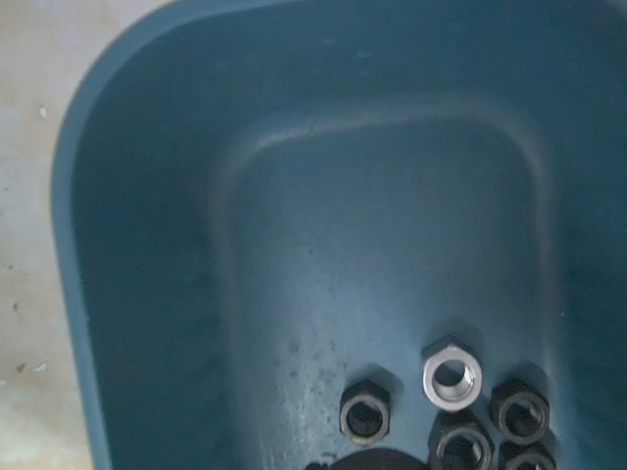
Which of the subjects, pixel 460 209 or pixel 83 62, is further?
pixel 83 62

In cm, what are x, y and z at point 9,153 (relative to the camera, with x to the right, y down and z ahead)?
(-12.7, -3.2, 18.9)

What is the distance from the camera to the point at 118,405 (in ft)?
0.37

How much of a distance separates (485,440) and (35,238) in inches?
8.26

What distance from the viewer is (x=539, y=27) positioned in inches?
3.95

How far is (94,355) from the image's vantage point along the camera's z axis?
0.11 meters

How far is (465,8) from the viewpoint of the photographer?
9.8cm

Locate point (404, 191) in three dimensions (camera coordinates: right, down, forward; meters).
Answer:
(0.039, -0.017, 0.152)

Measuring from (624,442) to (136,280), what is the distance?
0.554 feet

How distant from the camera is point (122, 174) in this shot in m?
0.12

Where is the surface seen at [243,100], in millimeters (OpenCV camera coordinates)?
(-23, -44, 141)

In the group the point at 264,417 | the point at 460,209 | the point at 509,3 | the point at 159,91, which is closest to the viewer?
the point at 509,3

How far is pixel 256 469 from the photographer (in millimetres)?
170

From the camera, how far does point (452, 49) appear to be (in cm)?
11.7

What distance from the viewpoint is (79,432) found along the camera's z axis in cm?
19.0

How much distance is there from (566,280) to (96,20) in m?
0.22

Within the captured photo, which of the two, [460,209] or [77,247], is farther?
[460,209]

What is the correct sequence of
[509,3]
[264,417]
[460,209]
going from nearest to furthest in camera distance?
[509,3]
[460,209]
[264,417]

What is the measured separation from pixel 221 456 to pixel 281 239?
8.4 cm

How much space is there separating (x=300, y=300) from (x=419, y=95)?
93mm

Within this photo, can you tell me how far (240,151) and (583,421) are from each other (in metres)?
0.17

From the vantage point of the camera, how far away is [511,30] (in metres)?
0.11

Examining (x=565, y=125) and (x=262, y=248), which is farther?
(x=262, y=248)
